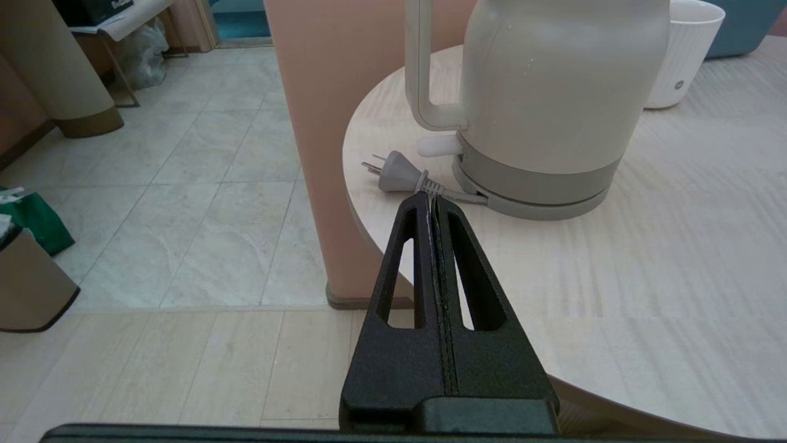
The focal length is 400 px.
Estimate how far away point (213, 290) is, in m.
1.214
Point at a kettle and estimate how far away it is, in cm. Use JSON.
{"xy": [561, 62], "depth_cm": 25.1}
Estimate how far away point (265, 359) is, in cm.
105.9
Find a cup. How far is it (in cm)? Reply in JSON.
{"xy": [703, 19], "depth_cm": 43.8}
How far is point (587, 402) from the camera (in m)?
0.230
